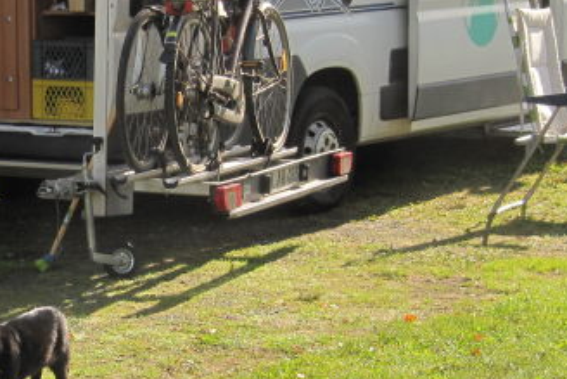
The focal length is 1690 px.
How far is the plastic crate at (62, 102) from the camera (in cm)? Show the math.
Opposite edges: (32, 101), (93, 101)
True size ≈ 36.4 cm
Size in pixels = 93 - 32 = 61 px
Distance = focal length · true size / size in pixels = 1690 · 36.4 / 61 = 1008.5 cm
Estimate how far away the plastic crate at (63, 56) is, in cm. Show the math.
Opposite edges: (33, 59), (93, 59)
True size ≈ 35.8 cm
Size in pixels = 93 - 33 = 60 px
Distance = focal length · true size / size in pixels = 1690 · 35.8 / 60 = 1008.4 cm
